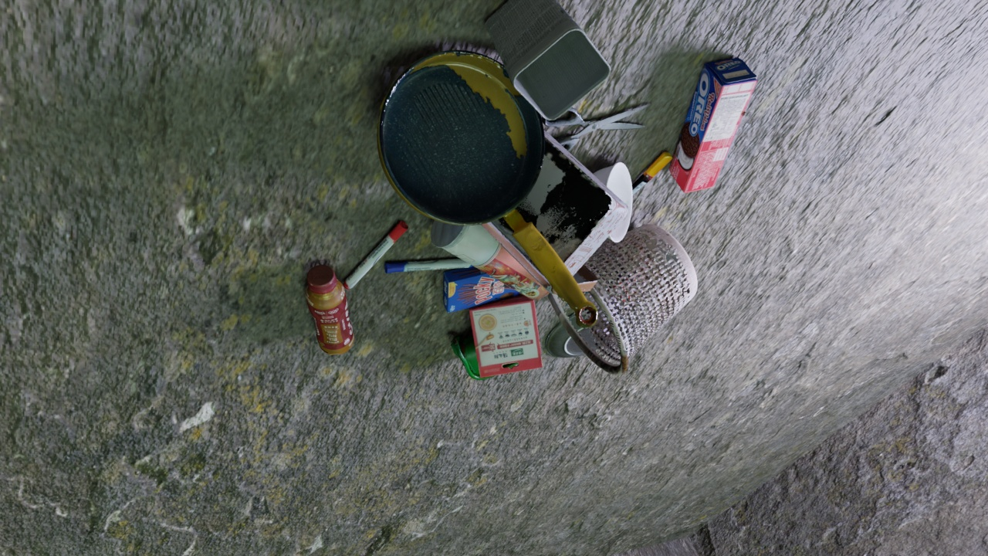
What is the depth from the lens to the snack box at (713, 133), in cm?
103.8
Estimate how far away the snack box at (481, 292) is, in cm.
118.1
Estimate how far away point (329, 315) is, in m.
1.040
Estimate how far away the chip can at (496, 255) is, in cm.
106.7
